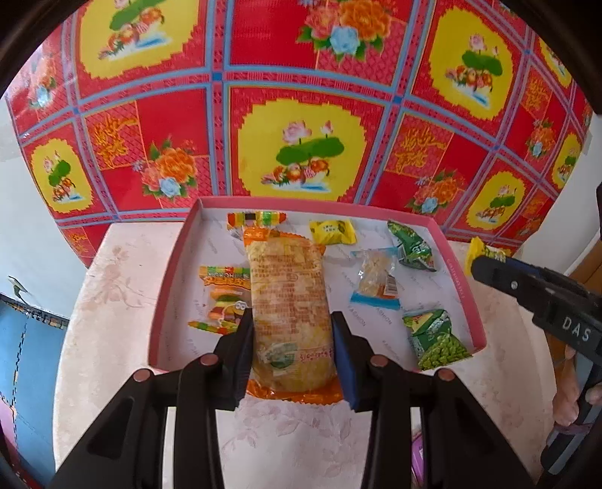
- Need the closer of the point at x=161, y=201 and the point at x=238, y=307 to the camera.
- The point at x=238, y=307
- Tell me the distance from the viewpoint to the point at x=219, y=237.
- About 22.6 cm
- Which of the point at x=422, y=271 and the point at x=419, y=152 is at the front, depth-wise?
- The point at x=419, y=152
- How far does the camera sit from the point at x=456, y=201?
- About 23.4 cm
